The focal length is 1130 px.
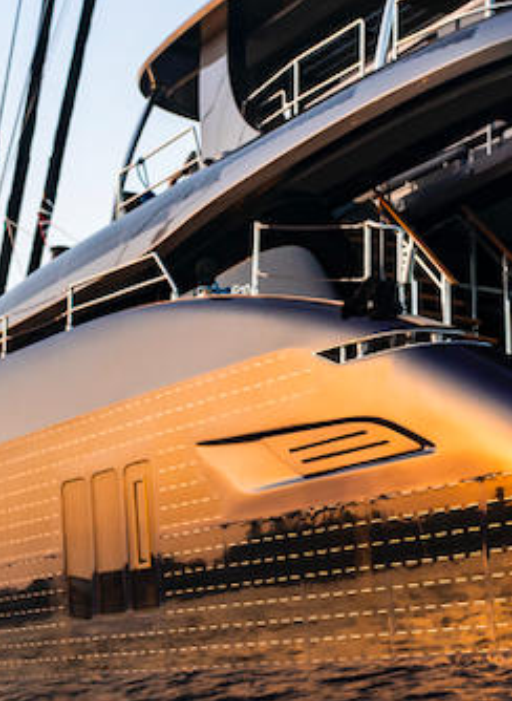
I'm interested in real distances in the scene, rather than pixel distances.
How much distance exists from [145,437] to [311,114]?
2475 millimetres

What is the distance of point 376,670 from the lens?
536cm

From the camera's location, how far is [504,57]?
637 centimetres

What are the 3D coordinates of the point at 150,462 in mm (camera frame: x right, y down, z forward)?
(-619, 653, 6590)

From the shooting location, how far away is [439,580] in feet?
17.1

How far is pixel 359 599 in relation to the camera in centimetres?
547

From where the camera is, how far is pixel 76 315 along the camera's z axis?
10.1 meters

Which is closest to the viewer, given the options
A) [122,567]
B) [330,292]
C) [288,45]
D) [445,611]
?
[445,611]

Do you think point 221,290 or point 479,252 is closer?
point 221,290

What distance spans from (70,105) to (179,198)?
26.3 ft

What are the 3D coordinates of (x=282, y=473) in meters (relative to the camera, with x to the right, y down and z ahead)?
(0.14, 0.64, 5.92)

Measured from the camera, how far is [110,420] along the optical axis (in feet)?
22.7

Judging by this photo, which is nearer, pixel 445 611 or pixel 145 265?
pixel 445 611

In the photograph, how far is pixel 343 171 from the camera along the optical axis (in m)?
7.52

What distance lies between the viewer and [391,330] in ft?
18.8

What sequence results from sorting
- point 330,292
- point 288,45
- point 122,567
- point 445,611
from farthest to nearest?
point 288,45, point 330,292, point 122,567, point 445,611

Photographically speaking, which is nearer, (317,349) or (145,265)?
(317,349)

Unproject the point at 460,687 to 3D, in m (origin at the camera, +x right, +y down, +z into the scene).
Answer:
(0.91, 1.50, 5.09)

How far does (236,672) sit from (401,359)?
1.89 meters

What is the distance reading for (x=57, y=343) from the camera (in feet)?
25.3

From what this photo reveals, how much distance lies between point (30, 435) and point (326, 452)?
8.55ft

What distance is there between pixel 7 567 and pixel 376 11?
588cm

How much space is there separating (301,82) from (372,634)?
683 cm
